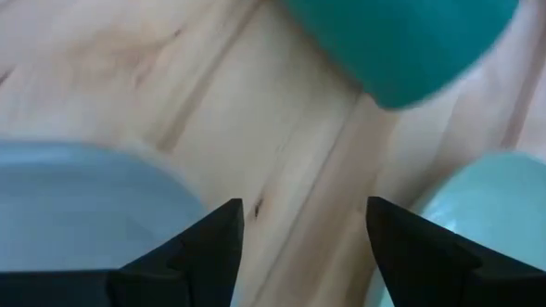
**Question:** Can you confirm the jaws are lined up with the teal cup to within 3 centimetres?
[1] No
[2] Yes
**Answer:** [1] No

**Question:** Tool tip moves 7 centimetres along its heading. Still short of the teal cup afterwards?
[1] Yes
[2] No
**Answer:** [2] No

